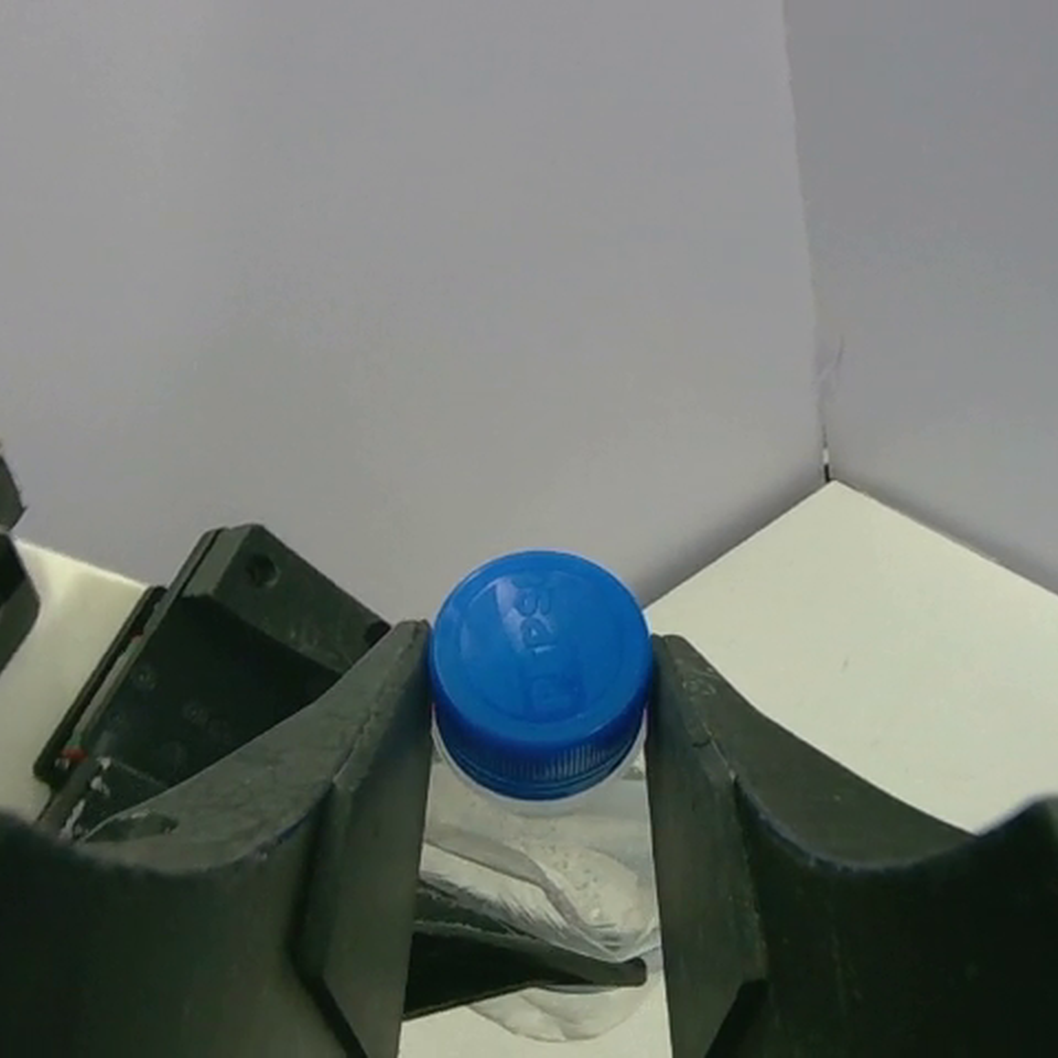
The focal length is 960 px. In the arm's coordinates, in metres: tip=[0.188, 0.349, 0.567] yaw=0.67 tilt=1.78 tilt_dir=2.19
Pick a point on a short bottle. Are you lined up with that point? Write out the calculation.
Short bottle: pixel (541, 660)
Going straight down, the gripper lands at: (538, 644)
Offset right in the picture ≈ 0.004 m
Offset up in the picture ≈ -0.017 m
Picture right, in the arm's axes = (cos(yaw), sin(yaw)) = (cos(0.67), sin(0.67)) = (0.784, 0.621)
Picture up, in the arm's axes = (-sin(yaw), cos(yaw)) = (-0.621, 0.784)
Move = offset right · picture right + offset up · picture up = 0.004 · (0.784, 0.621) + (-0.017) · (-0.621, 0.784) = (0.014, -0.011) m
New position = tip + move = (0.188, 0.349) + (0.014, -0.011) = (0.202, 0.338) m
Distance to move = √(0.014² + (-0.011)²) = 0.018 m
Lined up (within 0.02 m)? 0.018 < 0.02, so yes
